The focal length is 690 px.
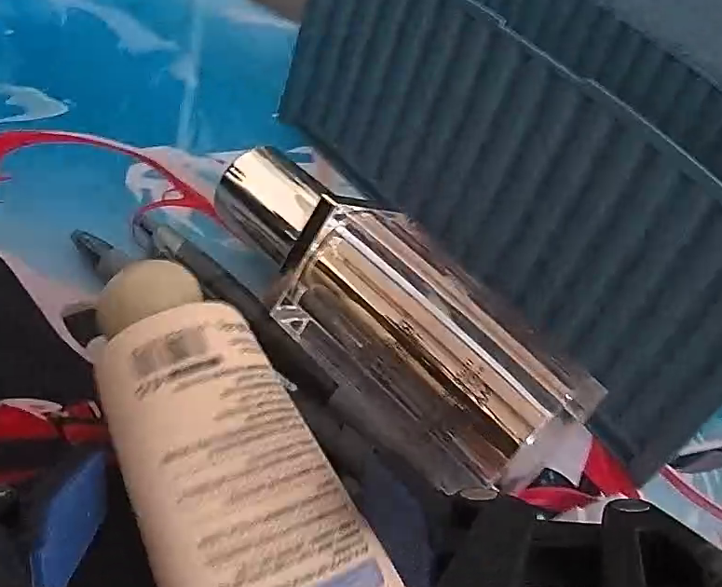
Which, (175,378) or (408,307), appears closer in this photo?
(175,378)

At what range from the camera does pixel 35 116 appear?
25.8cm

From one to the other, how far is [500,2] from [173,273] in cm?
23.5

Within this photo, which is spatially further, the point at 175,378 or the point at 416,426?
the point at 416,426

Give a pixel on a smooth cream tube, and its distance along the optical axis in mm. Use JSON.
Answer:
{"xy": [239, 470], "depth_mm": 144}

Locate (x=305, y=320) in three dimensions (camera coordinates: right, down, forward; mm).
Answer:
(-15, 7, 193)

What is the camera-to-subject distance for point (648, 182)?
7.48 inches

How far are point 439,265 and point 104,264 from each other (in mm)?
103

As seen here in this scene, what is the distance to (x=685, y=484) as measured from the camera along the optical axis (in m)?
0.223

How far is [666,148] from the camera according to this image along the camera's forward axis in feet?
0.598

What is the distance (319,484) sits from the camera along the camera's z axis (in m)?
0.154

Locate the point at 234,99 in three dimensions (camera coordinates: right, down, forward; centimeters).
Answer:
(-5.6, -8.9, 30.8)

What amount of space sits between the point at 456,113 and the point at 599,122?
5.6 centimetres

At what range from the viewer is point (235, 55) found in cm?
34.3

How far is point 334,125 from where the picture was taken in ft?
0.930

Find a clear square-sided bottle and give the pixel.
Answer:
(407,331)

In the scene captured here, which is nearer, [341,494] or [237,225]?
[341,494]

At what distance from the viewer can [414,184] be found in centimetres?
26.1

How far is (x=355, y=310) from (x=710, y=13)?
0.213 meters
